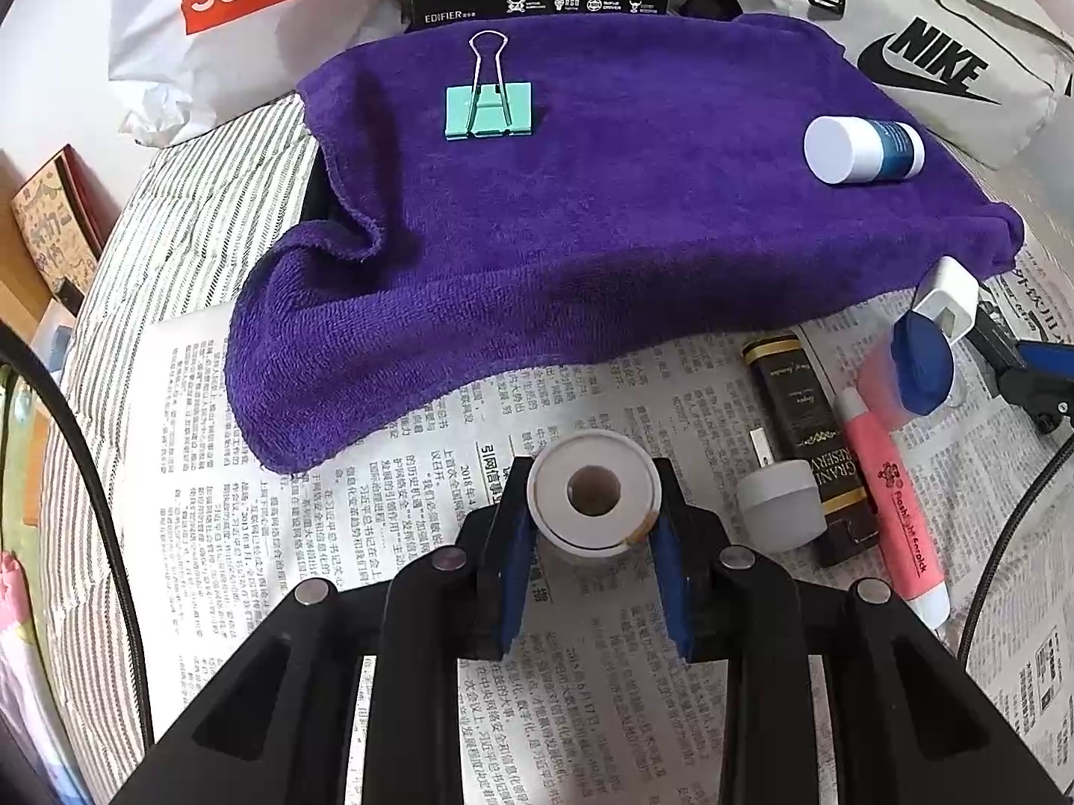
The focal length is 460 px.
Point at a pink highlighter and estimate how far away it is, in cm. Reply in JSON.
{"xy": [893, 494], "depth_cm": 11.7}
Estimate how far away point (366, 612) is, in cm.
6.7
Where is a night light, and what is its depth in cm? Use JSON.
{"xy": [777, 502], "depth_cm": 10.9}
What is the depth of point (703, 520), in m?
0.092
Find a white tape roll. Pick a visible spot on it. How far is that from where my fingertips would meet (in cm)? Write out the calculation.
Where the fingertips would meet: pixel (589, 475), depth ~ 13.1 cm
White tape roll: pixel (594, 494), depth ~ 10.6 cm
Ahead = object depth - fingertip depth = 10.6 - 13.1 = -2.5 cm
Right of the fingertips ~ 0.1 cm
Down from the fingertips ~ -0.2 cm
Straight-line distance = sqrt(ahead**2 + right**2 + down**2) = sqrt((-2.5)**2 + 0.1**2 + (-0.2)**2) = 2.5 cm
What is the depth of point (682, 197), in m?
0.185
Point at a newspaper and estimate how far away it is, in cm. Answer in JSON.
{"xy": [337, 509], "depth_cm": 11.5}
